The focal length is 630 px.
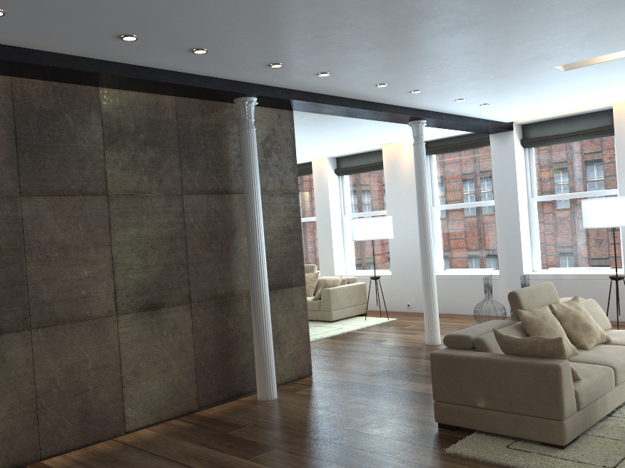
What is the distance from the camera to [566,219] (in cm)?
966

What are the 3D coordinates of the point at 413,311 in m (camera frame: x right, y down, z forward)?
(1.78, 1.37, 11.22)

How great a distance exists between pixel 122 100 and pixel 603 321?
4991mm

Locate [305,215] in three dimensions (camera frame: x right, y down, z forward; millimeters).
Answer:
(-160, -392, 13399)

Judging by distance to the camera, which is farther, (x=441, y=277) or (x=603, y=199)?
(x=441, y=277)

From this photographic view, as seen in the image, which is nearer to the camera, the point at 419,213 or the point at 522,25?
the point at 522,25

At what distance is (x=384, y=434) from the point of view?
480cm

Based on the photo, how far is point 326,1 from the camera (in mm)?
3931

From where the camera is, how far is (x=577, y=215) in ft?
31.3

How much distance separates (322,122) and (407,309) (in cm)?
439

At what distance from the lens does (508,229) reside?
9941 millimetres

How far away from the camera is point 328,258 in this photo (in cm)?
1252

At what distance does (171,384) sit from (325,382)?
5.61 ft

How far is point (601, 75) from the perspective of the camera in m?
6.75

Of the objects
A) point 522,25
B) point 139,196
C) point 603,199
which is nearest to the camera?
point 522,25

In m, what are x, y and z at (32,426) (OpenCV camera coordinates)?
(-2.09, 1.44, 4.66)

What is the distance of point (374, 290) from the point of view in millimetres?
11780

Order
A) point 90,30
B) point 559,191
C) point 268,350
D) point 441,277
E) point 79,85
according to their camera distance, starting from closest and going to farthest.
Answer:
point 90,30
point 79,85
point 268,350
point 559,191
point 441,277

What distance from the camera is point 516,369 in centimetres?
439

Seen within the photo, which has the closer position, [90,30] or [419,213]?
[90,30]

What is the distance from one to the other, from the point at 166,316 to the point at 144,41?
239cm

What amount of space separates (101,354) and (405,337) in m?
4.85

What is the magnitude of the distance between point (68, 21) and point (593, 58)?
486 centimetres
